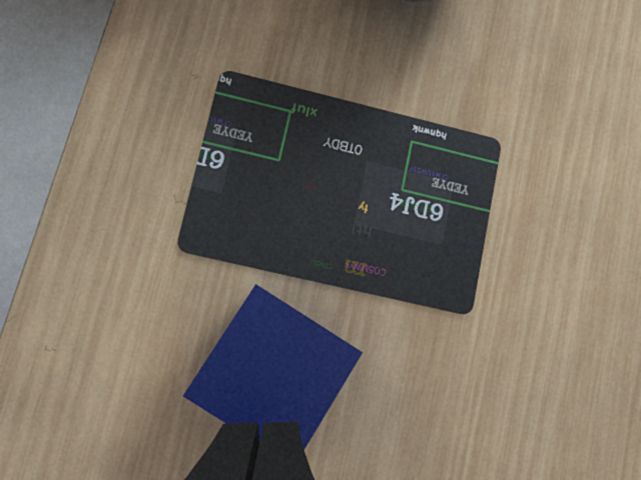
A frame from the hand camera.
Distance from the claw tips to the card is estimated at 7.8 centimetres.
To grasp the spot at pixel x=521, y=455, the jaws have to slide right.
Along the gripper's pointing direction, the block lies ahead of the fingertips by 2.3 centimetres.
The fingertips would draw even with the spot at pixel x=521, y=455 after a forward move of 4.8 centimetres.
The planar move that aligns the end effector with the block is 0.1 centimetres right and 0.4 centimetres up.
Straight-line range from the fingertips to the spot at pixel x=459, y=355: 7.6 centimetres.
To aim the arm at the spot at pixel x=584, y=20, jog it 9.7 centimetres right and 8.9 centimetres up.
